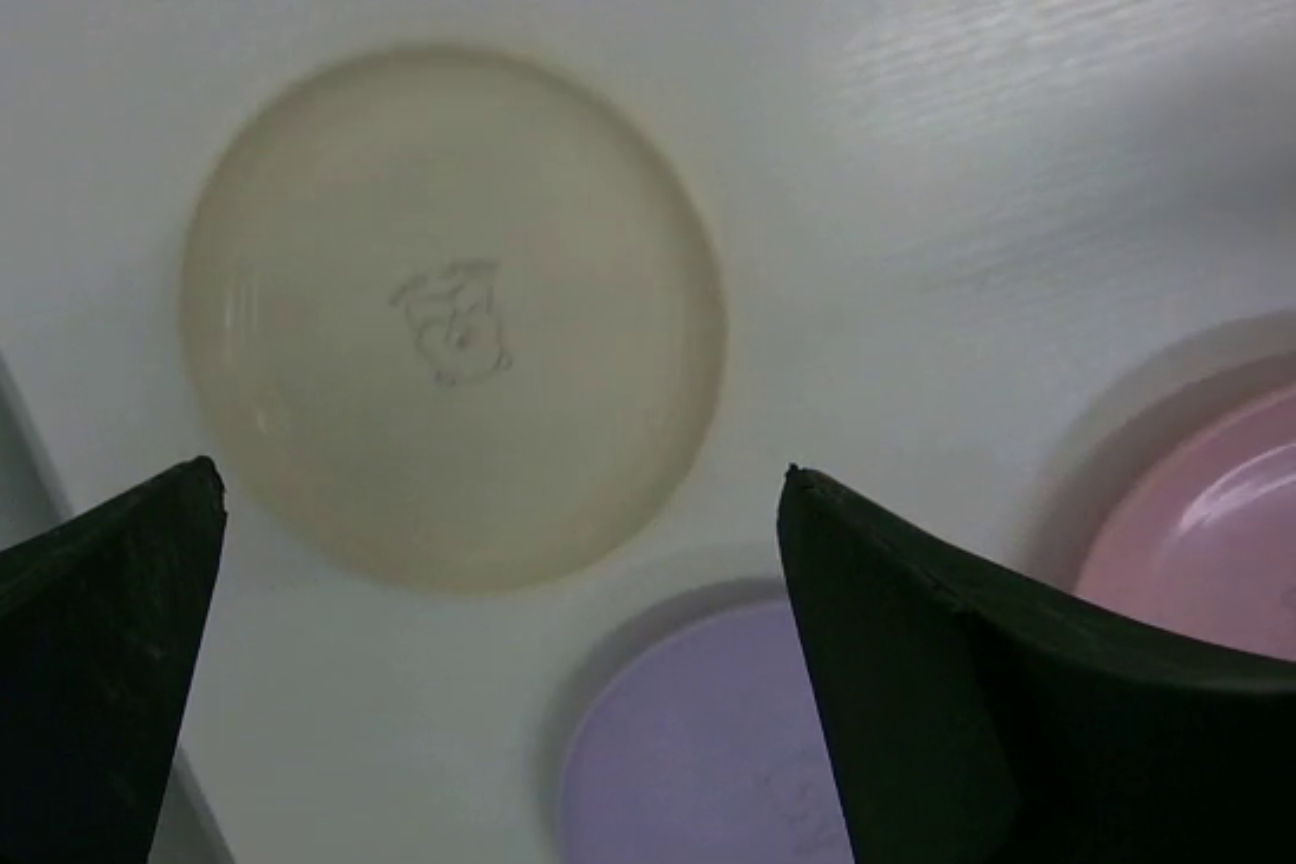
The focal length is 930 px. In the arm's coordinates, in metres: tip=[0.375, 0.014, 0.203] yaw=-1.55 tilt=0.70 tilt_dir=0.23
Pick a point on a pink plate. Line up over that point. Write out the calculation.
Pink plate: pixel (1193, 558)
Where the gripper would land: (620, 325)
Gap right in the image: about 0.200 m
Gap up in the image: about -0.081 m
Image right, in the arm's axes = (cos(yaw), sin(yaw)) = (cos(-1.55), sin(-1.55)) = (0.021, -1.000)
Image up, in the arm's axes = (-sin(yaw), cos(yaw)) = (1.000, 0.021)
Move = gap right * image right + gap up * image up = 0.200 * (0.021, -1.000) + (-0.081) * (1.000, 0.021) = (-0.077, -0.202) m
Target = tip + move = (0.375, 0.014) + (-0.077, -0.202) = (0.298, -0.188) m
Distance to move = sqrt((-0.077)^2 + (-0.202)^2) = 0.216 m
Lined up before the move (within 0.02 m)? 0.216 >= 0.02, so no
